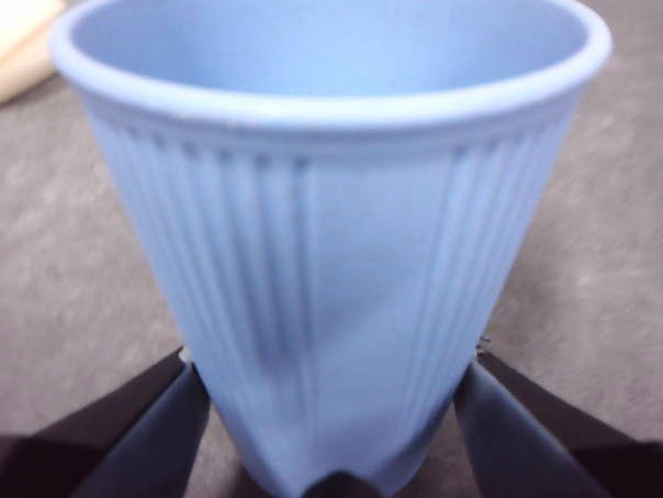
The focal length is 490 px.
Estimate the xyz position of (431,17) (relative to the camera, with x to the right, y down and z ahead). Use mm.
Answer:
(19, -45, 96)

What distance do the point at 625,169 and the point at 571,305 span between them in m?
0.102

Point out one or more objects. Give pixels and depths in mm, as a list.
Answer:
- cup (336,253): 59 mm

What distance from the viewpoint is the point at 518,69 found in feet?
0.278

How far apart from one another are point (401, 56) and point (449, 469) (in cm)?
11.7

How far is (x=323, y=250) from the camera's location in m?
0.059

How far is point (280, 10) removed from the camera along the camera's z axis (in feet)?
0.324

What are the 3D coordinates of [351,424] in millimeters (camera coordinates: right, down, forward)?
(4, 31, 88)

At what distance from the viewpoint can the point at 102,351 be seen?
176 millimetres

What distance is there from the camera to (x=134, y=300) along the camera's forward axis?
0.191m

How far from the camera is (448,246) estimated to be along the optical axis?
6.2cm

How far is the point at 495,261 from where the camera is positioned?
7.1 centimetres

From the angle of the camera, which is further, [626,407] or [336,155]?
[626,407]

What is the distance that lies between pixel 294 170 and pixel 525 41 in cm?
5.4

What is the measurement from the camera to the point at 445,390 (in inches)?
3.74

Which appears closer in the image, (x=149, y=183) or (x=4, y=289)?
(x=149, y=183)

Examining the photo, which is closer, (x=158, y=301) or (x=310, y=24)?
(x=310, y=24)

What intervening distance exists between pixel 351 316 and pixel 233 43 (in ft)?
0.205
